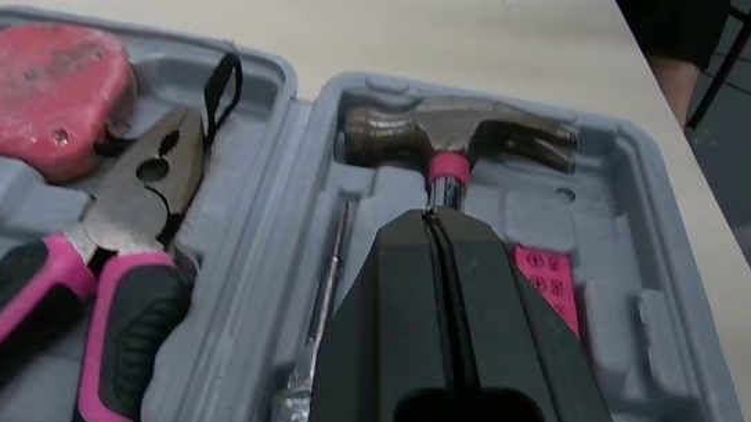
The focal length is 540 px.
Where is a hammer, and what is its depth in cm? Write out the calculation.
Position in the image: (440, 134)
Edges: (347, 153), (563, 153)
Size in the image = 563 - 347 = 216 px
Physical size ≈ 7.5 cm
Depth = focal length · physical size / size in the image = 540 · 7.5 / 216 = 18.8 cm
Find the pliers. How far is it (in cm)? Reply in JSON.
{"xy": [38, 291], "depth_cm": 12.6}
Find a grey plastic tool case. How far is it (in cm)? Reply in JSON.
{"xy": [256, 226], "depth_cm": 15.3}
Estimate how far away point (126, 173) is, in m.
0.16
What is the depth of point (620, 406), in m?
0.14
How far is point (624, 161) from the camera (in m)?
0.19
